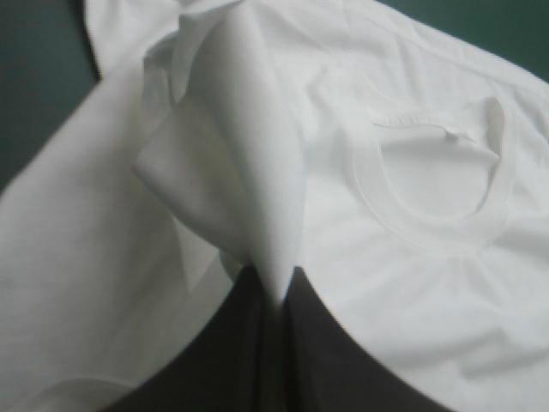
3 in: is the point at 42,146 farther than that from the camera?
Yes.
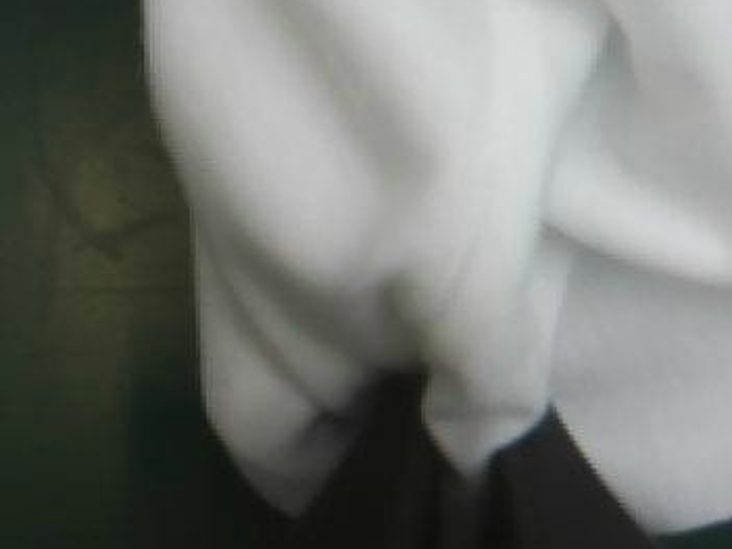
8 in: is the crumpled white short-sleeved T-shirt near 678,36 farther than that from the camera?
No.
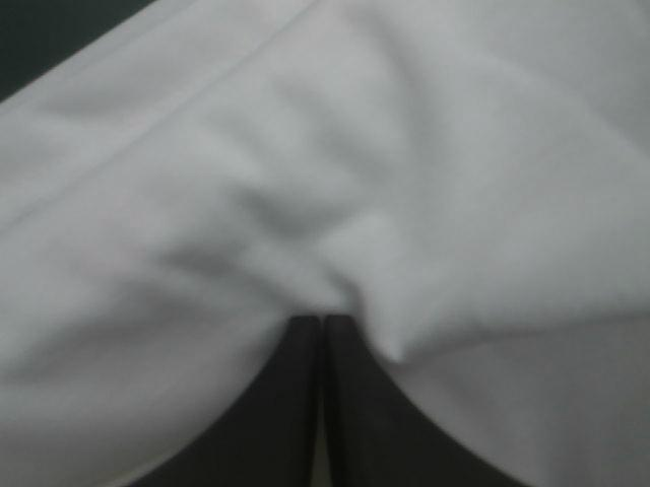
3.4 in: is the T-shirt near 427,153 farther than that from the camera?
Yes.
